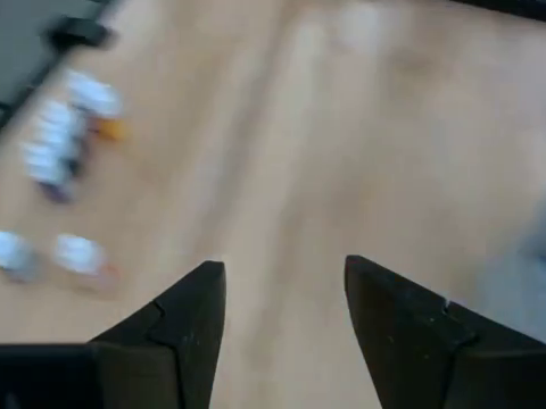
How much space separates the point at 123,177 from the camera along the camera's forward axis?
0.864ft

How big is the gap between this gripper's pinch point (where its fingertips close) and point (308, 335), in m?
0.132

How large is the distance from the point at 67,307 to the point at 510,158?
1.203 feet

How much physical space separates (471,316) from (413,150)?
0.272m

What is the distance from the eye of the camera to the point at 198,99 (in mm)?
316

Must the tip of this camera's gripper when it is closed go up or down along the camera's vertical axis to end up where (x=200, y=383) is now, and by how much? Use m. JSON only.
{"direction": "down", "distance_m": 0.018}

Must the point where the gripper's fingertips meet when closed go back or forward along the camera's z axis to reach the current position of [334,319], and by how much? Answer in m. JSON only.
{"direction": "forward", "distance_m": 0.123}

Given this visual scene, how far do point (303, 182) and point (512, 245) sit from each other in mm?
163

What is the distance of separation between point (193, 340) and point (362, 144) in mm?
274

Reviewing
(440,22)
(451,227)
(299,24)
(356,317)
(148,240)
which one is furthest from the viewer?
(440,22)

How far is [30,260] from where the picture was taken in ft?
0.697

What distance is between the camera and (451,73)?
0.388 m

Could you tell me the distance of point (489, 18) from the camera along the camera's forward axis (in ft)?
1.498

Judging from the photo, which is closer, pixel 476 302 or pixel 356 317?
pixel 356 317

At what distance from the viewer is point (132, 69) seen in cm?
32.4

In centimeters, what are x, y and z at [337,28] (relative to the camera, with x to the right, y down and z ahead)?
(6.9, -19.0, 40.1)

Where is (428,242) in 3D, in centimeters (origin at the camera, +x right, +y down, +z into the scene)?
(11.3, 2.8, 27.4)

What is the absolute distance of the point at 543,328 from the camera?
0.213m

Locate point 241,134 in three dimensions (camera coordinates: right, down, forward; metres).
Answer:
(-0.026, -0.058, 0.302)

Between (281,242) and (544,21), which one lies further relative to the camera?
(544,21)

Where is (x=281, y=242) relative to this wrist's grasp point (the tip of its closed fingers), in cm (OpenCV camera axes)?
(0.2, 0.7, 14.6)

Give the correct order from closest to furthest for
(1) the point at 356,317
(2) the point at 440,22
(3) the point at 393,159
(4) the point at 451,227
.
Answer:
(1) the point at 356,317 → (4) the point at 451,227 → (3) the point at 393,159 → (2) the point at 440,22

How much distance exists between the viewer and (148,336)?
5.9 cm

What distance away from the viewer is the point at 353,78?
0.360 meters

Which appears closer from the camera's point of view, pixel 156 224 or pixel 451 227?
pixel 156 224

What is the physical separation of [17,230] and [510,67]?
1.599 feet

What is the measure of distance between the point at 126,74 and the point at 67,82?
0.050 meters
